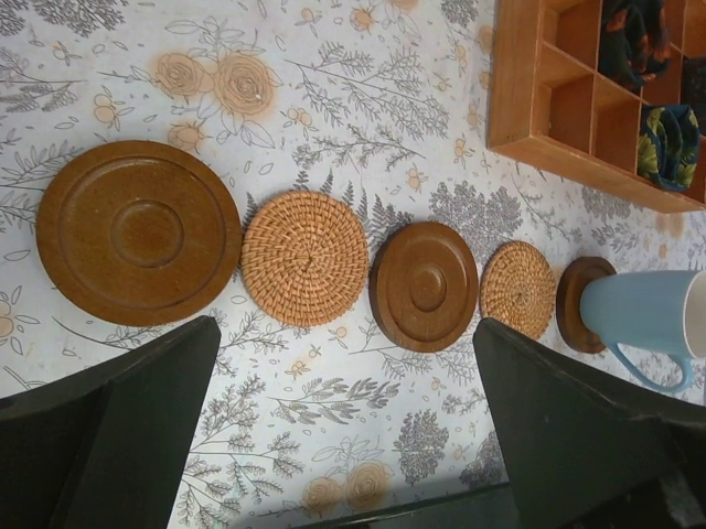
Next, the distance between the surface at [79, 149] and the blue-handled cup at [645, 320].
roughly 47.5 cm
Can you tell how much farther the camera is from the blue-handled cup at [645, 320] than from the surface at [334, 479]?
roughly 7.7 cm
Depth of the surface at [599, 402] from the viewer?
roughly 7.7 cm
